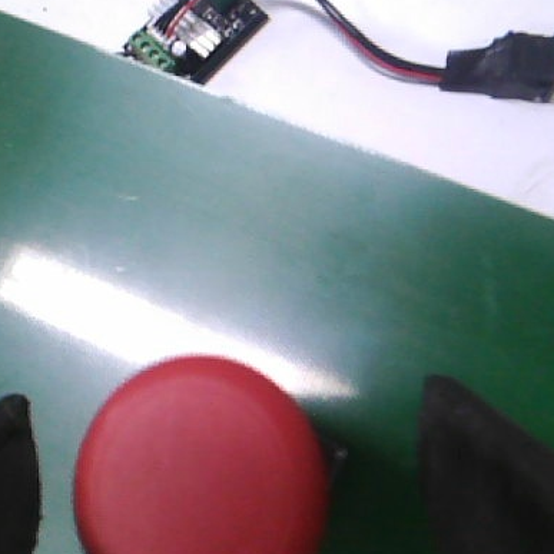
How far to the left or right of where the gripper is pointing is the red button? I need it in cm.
Estimate: 0.5 centimetres to the left.
